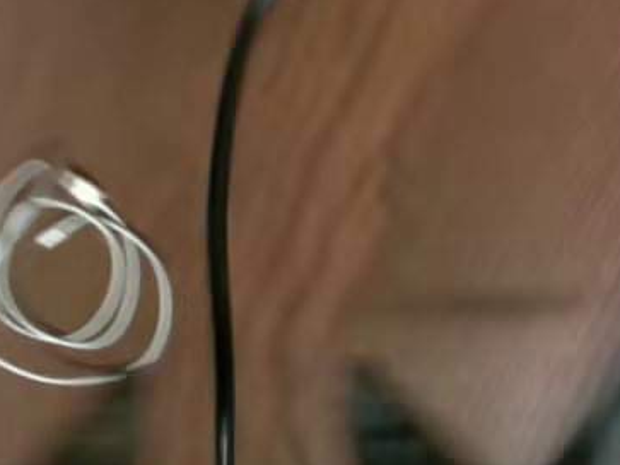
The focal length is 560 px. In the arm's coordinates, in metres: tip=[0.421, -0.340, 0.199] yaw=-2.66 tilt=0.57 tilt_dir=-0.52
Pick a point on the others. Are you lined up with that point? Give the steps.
Others: at (62, 277)
Going straight down, the gripper lands at: (361, 302)
Gap right in the image ≈ -0.181 m
Gap up in the image ≈ 0.009 m
Image right, in the arm's axes = (cos(yaw), sin(yaw)) = (cos(-2.66), sin(-2.66)) = (-0.886, -0.463)
Image up, in the arm's axes = (-sin(yaw), cos(yaw)) = (0.463, -0.886)
Move = gap right × image right + gap up × image up = -0.181 × (-0.886, -0.463) + 0.009 × (0.463, -0.886) = (0.165, 0.076) m
Target = tip + move = (0.421, -0.340) + (0.165, 0.076) = (0.586, -0.264) m
Length of the move = √(0.165² + 0.076²) = 0.182 m
Lined up (within 0.02 m)? 0.182 ≥ 0.02, so no
